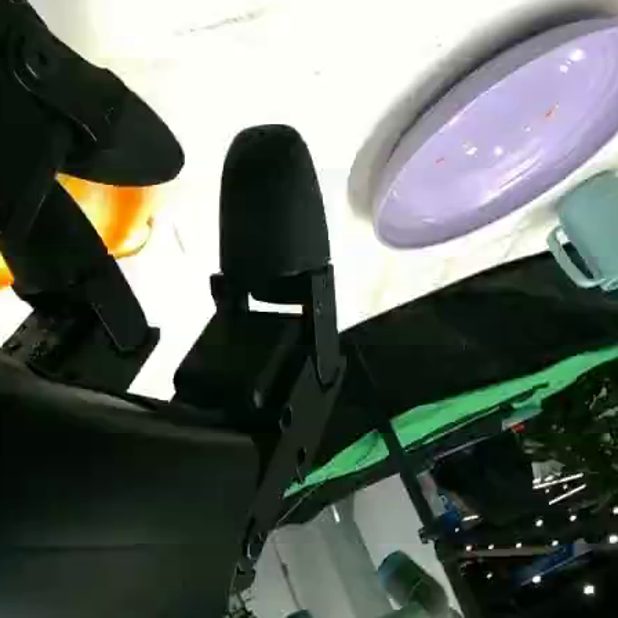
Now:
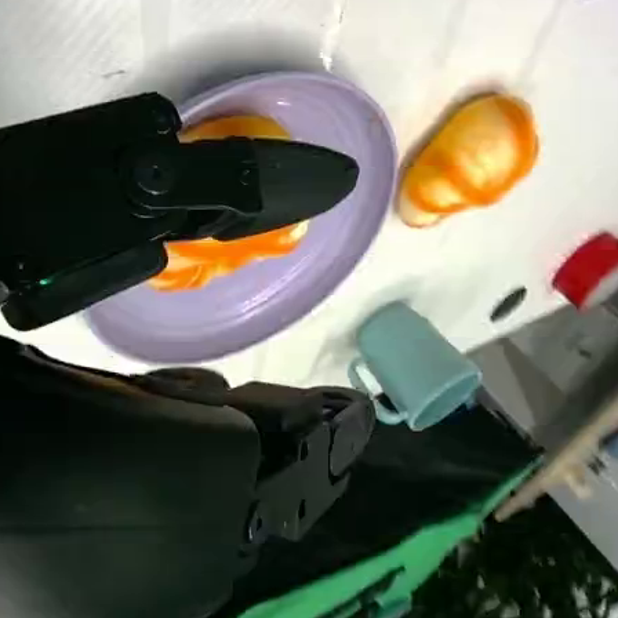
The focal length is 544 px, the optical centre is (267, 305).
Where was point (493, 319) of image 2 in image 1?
out of view
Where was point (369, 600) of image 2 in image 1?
[506, 406]
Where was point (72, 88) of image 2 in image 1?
[400, 67]
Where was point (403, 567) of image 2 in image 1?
[547, 384]
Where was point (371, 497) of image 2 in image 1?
[526, 325]
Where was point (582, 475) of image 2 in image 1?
out of view
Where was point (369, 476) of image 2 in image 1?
[526, 306]
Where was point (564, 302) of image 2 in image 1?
out of view
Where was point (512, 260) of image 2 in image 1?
out of view
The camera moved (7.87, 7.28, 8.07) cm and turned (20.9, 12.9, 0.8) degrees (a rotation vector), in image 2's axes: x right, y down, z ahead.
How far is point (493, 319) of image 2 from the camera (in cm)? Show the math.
Same point in image 1: out of view, so can't triangulate
Depth: about 67.6 cm
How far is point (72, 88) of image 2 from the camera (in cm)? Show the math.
Same point in image 1: (400, 67)
Lens distortion: small
Corrected for the turn = (400, 67) rotated by (-20.9, -12.9, -0.8) degrees = (266, 282)
Parallax in x = 266 - 72 = 194 px
Pixels from centre = 266 - 267 = -1 px
Depth = (focal length * move right - pixels from centre * move ahead) / parallax = (544 * 7.87 - (-1) * 8.07) / 194 = (4281.28 - (-8.07)) / 194 = 4289.35 / 194 = 22.1 cm
